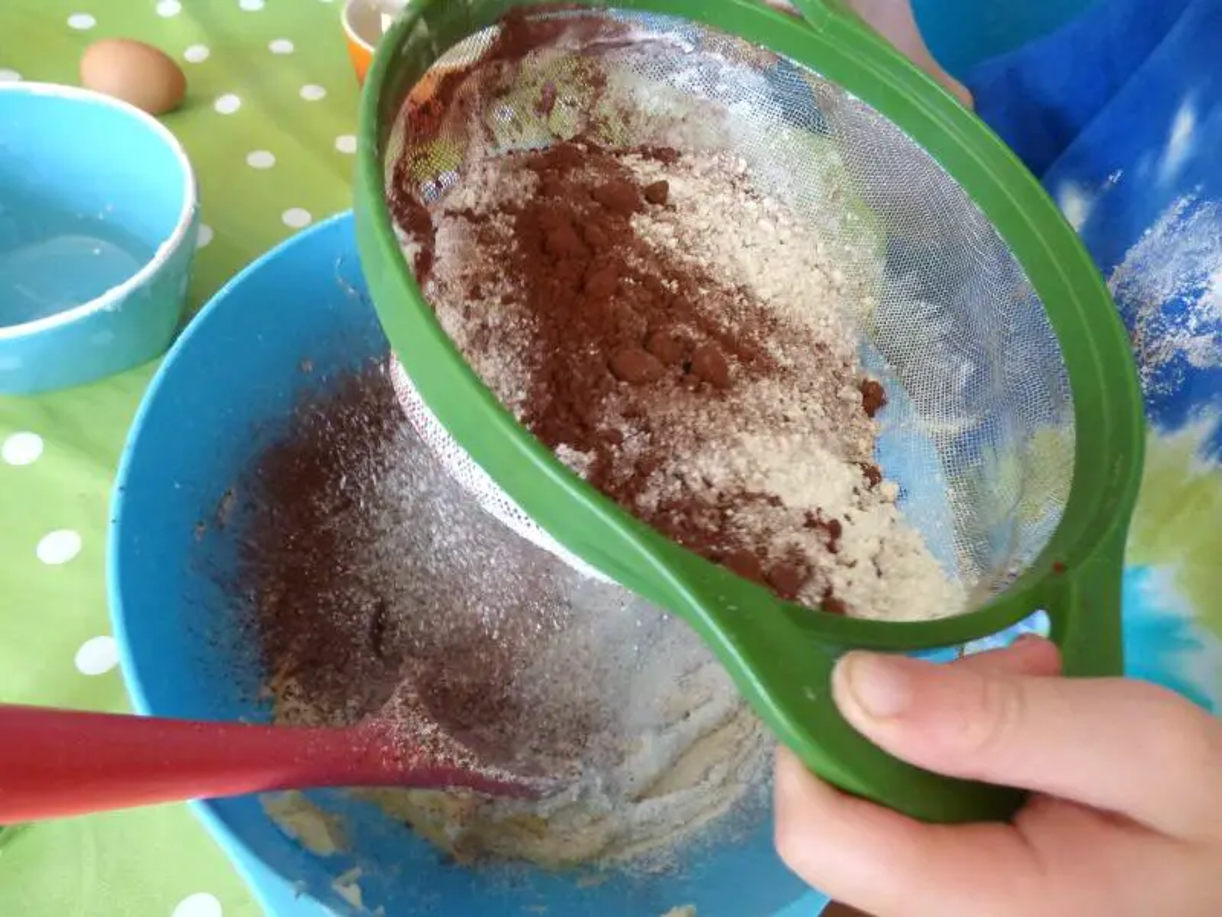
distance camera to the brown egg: 27.8 in.
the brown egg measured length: 2.2 in.
